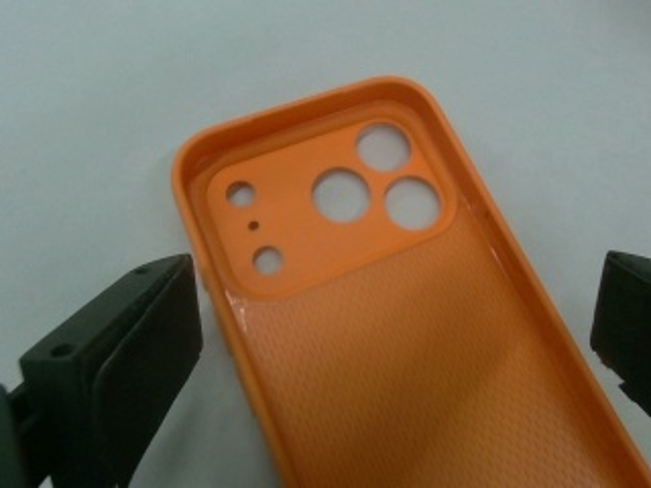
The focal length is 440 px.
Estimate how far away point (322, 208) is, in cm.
12.6
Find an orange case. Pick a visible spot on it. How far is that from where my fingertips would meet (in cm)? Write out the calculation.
Where the fingertips would meet: pixel (390, 273), depth ≈ 11.4 cm
Orange case: pixel (420, 381), depth ≈ 11.0 cm
Ahead = object depth - fingertip depth = 11.0 - 11.4 = -0.4 cm
Right of the fingertips ≈ 0.7 cm
Down from the fingertips ≈ 2.7 cm
Straight-line distance = sqrt(ahead^2 + right^2 + down^2) = sqrt((-0.4)^2 + 0.7^2 + 2.7^2) = 2.8 cm
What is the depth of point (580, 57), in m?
0.160
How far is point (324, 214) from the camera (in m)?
0.126
